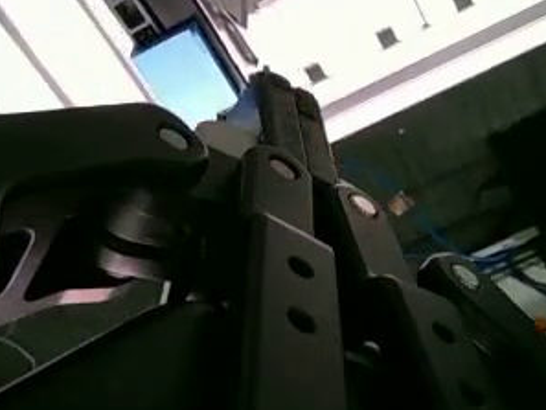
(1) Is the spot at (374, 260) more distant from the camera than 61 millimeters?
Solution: yep
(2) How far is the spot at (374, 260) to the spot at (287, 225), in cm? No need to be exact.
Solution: ~2 centimeters
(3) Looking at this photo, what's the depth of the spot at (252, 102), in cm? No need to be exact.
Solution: ~15 centimeters
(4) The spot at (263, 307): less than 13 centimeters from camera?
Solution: yep
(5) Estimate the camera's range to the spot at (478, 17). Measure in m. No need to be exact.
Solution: ~0.36 meters
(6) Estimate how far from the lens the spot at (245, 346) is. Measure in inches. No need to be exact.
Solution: ~3 inches
